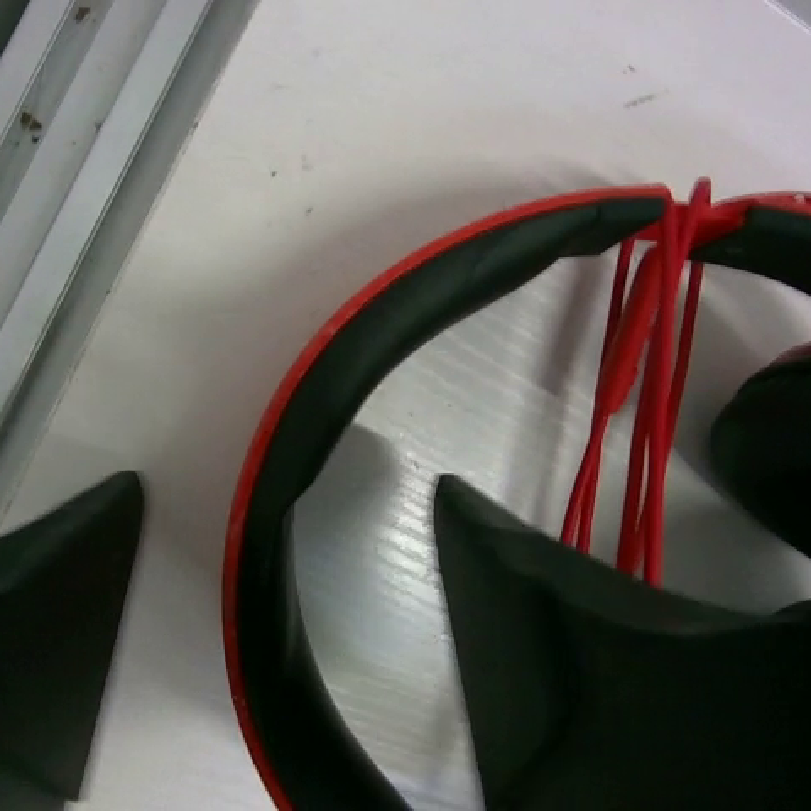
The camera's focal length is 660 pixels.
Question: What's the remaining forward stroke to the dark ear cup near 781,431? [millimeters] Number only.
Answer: 16

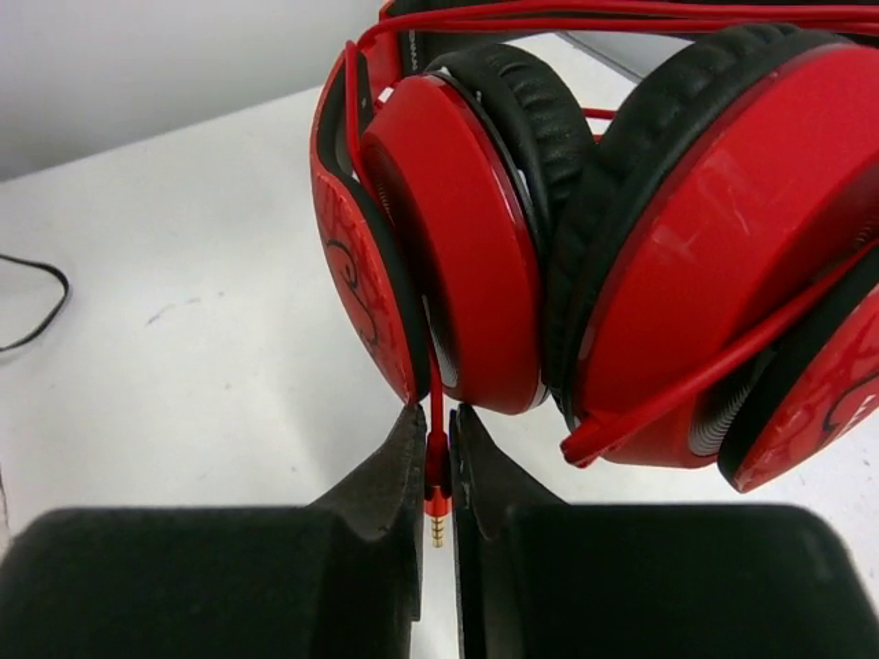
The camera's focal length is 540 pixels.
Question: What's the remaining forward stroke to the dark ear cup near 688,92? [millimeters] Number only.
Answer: 12

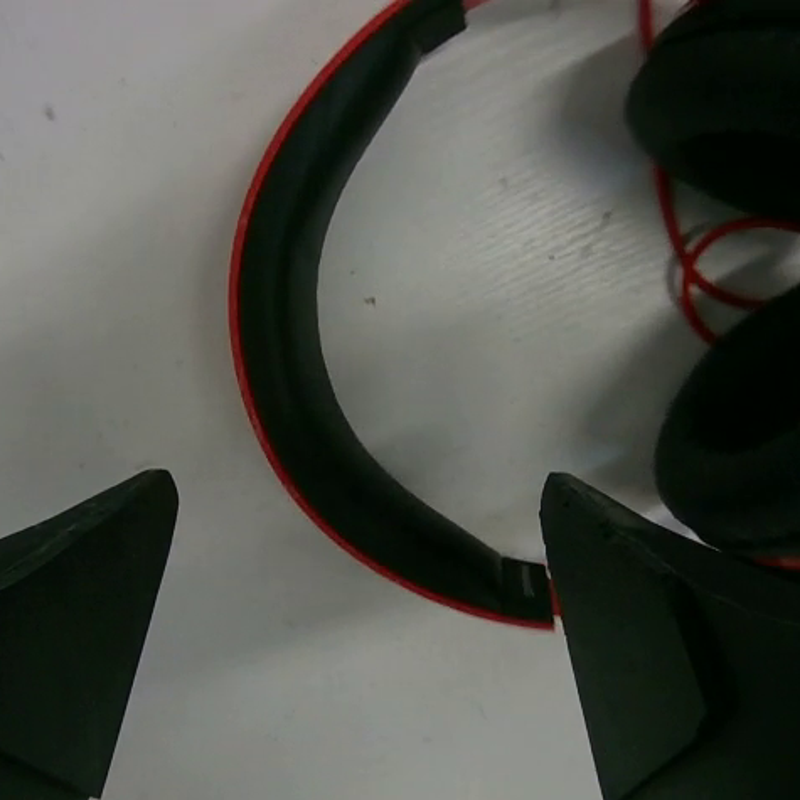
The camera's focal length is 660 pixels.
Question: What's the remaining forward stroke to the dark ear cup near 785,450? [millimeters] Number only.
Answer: 8

